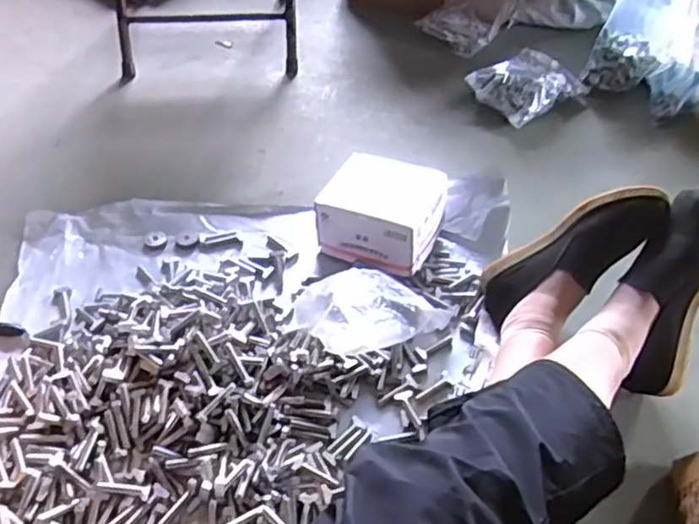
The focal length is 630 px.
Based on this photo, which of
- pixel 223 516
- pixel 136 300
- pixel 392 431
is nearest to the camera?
pixel 223 516

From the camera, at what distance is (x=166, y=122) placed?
3.682ft

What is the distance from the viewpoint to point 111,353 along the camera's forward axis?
75.1cm

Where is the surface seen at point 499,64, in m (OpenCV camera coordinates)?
(0.272, -0.357, 1.150)

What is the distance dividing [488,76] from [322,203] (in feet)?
1.57

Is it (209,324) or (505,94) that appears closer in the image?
(209,324)

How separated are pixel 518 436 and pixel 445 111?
779mm

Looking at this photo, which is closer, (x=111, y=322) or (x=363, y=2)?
(x=111, y=322)

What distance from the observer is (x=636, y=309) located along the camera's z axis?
69.6 centimetres

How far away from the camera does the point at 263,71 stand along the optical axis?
1240mm

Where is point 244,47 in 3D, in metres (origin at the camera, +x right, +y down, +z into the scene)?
(-0.213, -0.434, 1.286)

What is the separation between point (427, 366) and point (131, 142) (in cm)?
64.2

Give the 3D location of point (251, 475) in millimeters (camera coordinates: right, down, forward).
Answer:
(-103, 224, 667)

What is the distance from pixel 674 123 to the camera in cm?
114.1

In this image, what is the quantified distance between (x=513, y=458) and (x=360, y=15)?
1.14 m

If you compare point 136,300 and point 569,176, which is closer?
point 136,300

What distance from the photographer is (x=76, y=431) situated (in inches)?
27.52

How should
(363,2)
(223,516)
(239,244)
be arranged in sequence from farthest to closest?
(363,2)
(239,244)
(223,516)

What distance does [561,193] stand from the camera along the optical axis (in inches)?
39.51

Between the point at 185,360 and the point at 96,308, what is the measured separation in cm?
17.3

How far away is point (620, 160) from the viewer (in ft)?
3.48

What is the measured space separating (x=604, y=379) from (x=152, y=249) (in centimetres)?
62.0

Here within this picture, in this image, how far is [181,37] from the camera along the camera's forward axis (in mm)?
1290
